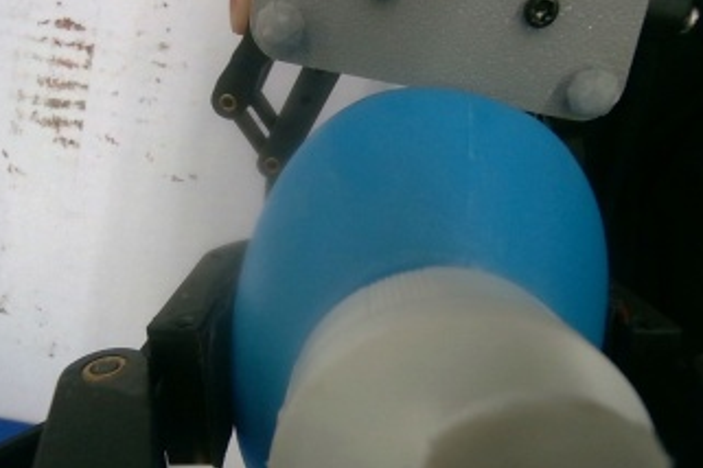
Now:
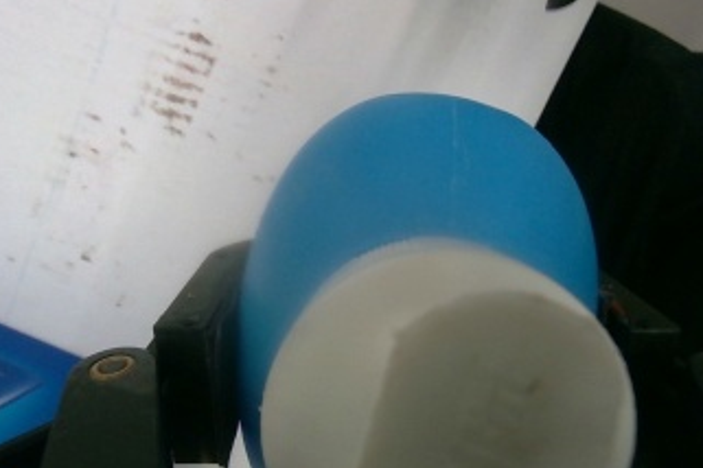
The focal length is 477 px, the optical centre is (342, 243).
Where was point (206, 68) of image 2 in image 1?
[86, 59]
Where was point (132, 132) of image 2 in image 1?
[17, 153]
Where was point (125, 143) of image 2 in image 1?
[12, 167]
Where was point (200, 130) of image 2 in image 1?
[96, 134]
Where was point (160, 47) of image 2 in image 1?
[25, 43]
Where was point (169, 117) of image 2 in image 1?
[56, 126]
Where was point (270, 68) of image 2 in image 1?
[161, 45]
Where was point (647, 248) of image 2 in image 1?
[639, 171]
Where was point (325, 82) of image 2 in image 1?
[229, 48]
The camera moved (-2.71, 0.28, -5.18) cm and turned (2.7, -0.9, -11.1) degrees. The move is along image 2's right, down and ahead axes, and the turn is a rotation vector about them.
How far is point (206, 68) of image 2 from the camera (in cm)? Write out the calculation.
Match in image 1: (86, 59)
Lens distortion: small
Corrected for the turn = (86, 59) rotated by (-2.7, 0.9, 11.1) degrees = (137, 42)
Parallax in x = 137 − 206 = -69 px
Pixels from centre = 137 − 342 = -205 px
Depth = (focal length × move right − pixels from centre × move ahead) ÷ parallax = (477 × (-2.71) − (-205) × (-5.18)) ÷ (-69) = (-1292.67 − 1061.9) ÷ (-69) = -2354.57 ÷ (-69) = 34.1 cm
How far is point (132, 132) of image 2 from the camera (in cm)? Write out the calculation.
Match in image 1: (17, 153)
Lens distortion: small
Corrected for the turn = (17, 153) rotated by (-2.7, 0.9, 11.1) degrees = (52, 118)
Parallax in x = 52 − 132 = -80 px
Pixels from centre = 52 − 342 = -290 px
Depth = (focal length × move right − pixels from centre × move ahead) ÷ parallax = (477 × (-2.71) − (-290) × (-5.18)) ÷ (-80) = (-1292.67 − 1502.2) ÷ (-80) = -2794.87 ÷ (-80) = 34.9 cm
